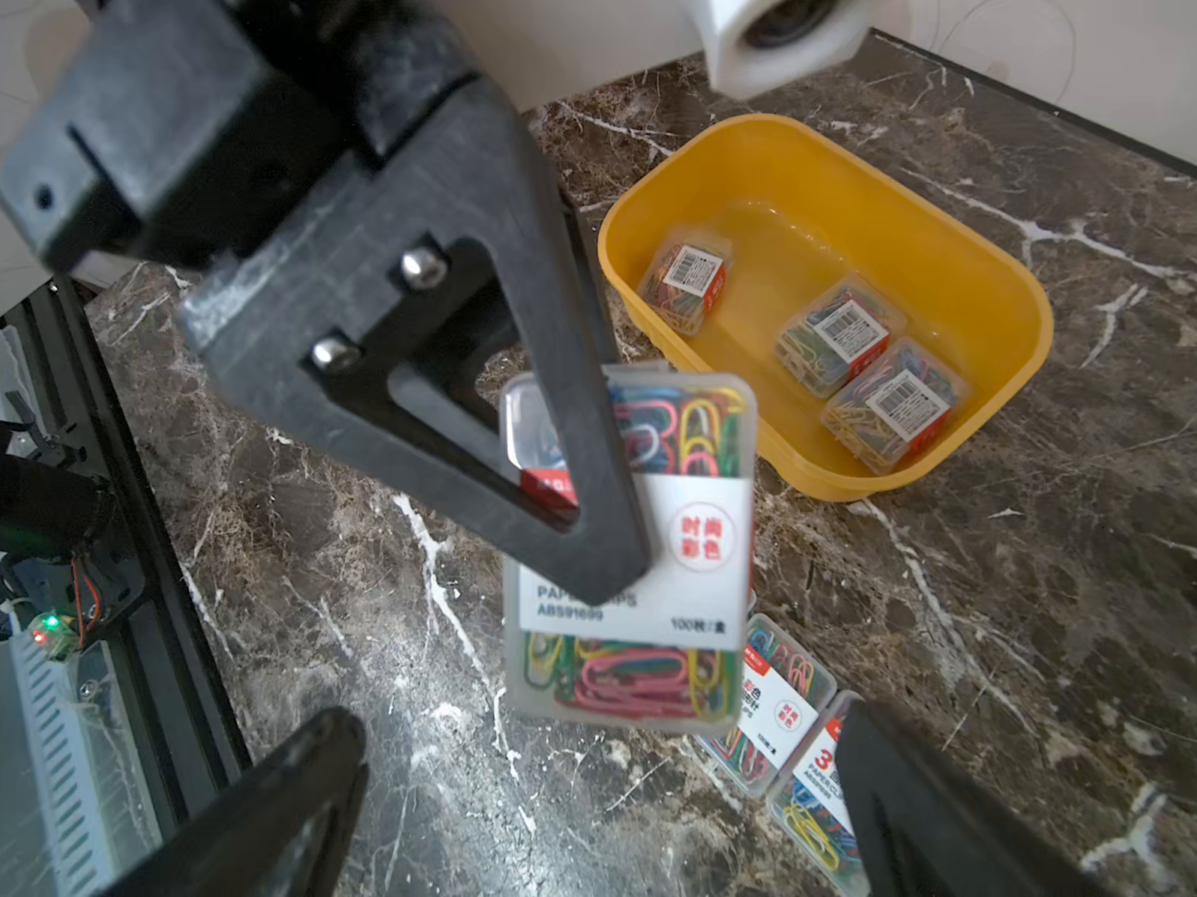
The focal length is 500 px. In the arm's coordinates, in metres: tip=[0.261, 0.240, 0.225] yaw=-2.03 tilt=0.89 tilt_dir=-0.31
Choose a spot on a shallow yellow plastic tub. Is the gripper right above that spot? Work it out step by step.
Shallow yellow plastic tub: pixel (804, 131)
Spot straight below the gripper: (605, 731)
Offset right in the picture ≈ 0.106 m
Offset up in the picture ≈ 0.319 m
Picture right, in the arm's axes = (cos(yaw), sin(yaw)) = (cos(-2.03), sin(-2.03)) = (-0.443, -0.896)
Picture up, in the arm's axes = (-sin(yaw), cos(yaw)) = (0.896, -0.443)
Move = offset right × picture right + offset up × picture up = 0.106 × (-0.443, -0.896) + 0.319 × (0.896, -0.443) = (0.239, -0.236) m
Target = tip + move = (0.261, 0.240) + (0.239, -0.236) = (0.500, 0.004) m
Distance to move = √(0.239² + (-0.236)²) = 0.336 m
Lined up (within 0.02 m)? 0.336 ≥ 0.02, so no
